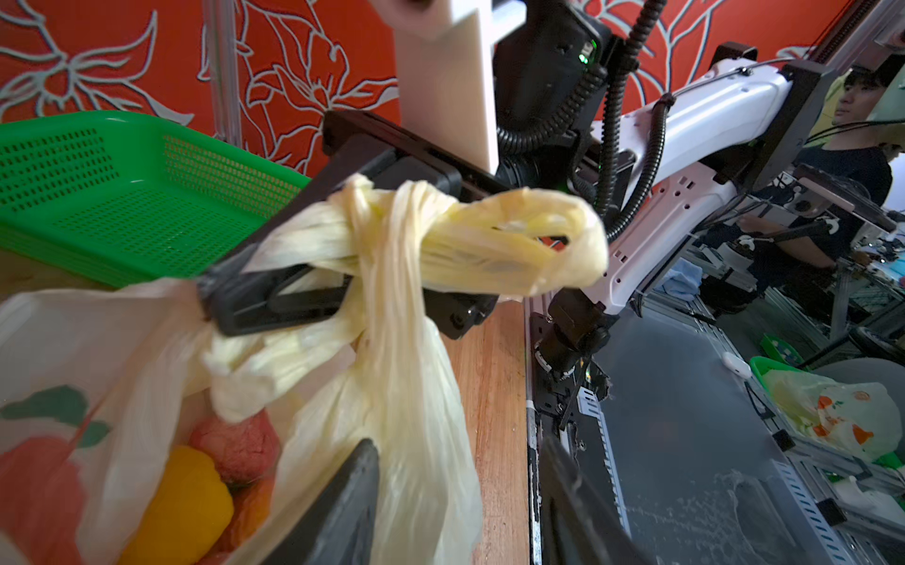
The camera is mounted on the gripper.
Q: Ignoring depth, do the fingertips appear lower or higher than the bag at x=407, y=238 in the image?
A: lower
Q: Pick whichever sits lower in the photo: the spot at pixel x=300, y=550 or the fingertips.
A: the spot at pixel x=300, y=550
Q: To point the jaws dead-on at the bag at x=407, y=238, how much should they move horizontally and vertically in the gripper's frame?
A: left: 1.5 cm, then up: 5.5 cm
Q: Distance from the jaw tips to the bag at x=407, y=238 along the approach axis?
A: ~2.4 cm
